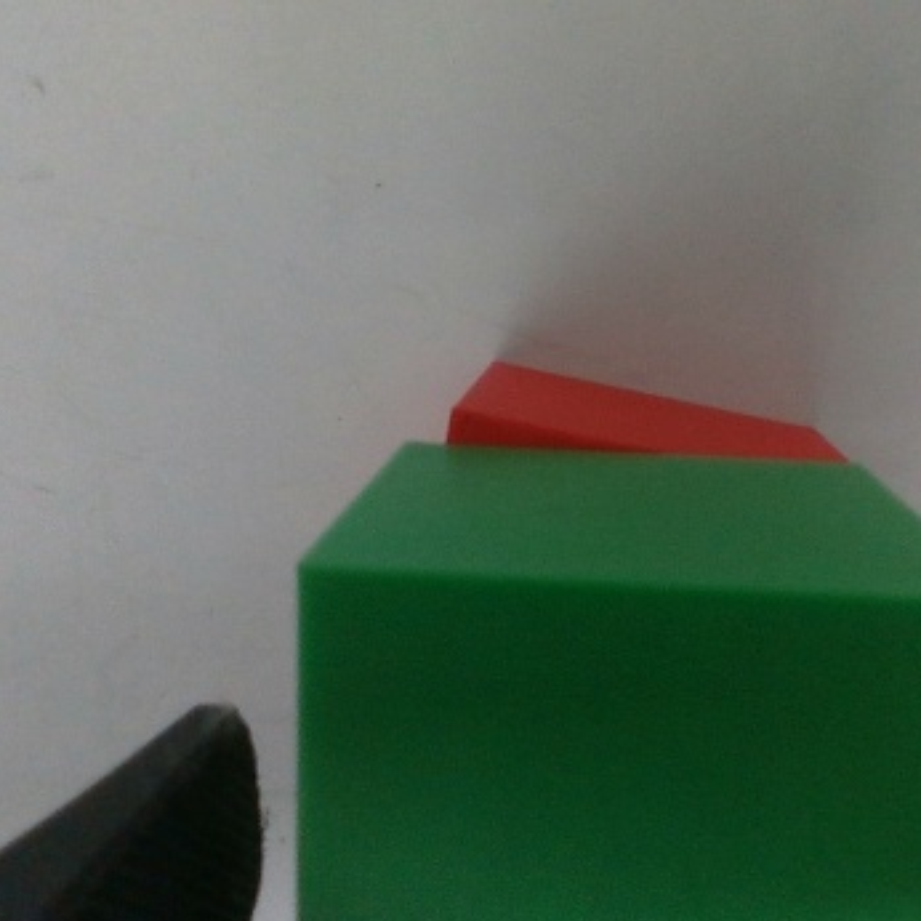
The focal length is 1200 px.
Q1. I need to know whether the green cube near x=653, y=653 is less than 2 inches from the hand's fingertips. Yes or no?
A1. yes

